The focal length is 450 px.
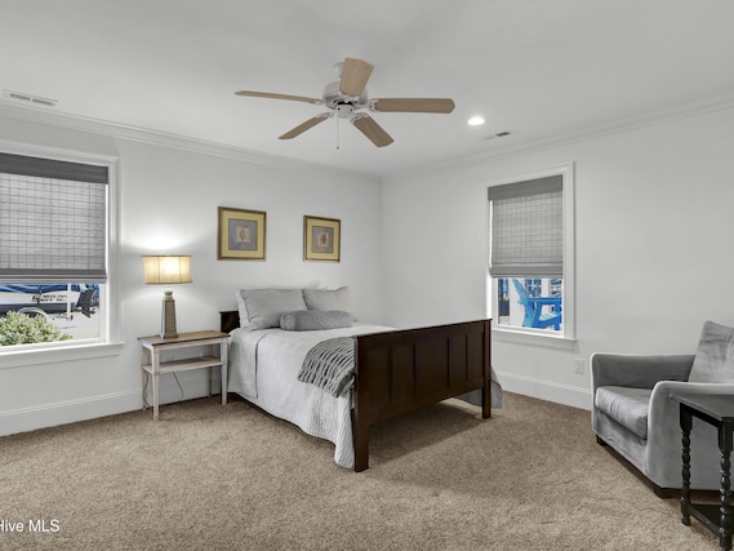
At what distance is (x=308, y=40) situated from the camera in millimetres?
2391

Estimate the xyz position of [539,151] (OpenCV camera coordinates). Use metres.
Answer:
(1.64, -1.18, 4.33)

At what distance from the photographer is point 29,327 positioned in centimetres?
358

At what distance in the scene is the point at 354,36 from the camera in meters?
2.35

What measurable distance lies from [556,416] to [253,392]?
2.58m

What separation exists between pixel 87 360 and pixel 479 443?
320 cm

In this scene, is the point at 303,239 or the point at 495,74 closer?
the point at 495,74

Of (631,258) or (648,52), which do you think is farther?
(631,258)

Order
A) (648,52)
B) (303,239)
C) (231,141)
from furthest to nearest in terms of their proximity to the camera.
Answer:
(303,239) > (231,141) > (648,52)

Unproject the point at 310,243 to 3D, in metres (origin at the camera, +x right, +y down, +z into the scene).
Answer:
(-0.66, -0.37, 5.18)

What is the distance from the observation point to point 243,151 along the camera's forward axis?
4.54m

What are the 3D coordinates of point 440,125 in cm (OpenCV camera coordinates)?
(62, -127, 383)

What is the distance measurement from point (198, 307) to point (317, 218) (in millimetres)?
1723

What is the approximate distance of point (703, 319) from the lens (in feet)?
11.2

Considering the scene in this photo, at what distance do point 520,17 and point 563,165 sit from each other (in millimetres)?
2238

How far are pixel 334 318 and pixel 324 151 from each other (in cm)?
172

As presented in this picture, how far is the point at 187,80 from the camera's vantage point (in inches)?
113

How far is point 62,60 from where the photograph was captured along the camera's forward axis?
2582mm

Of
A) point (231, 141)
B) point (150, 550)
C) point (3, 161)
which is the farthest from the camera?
point (231, 141)

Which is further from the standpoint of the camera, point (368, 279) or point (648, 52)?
point (368, 279)

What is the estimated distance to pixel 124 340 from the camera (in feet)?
12.7

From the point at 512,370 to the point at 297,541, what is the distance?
3.12 meters

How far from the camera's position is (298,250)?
16.7 feet
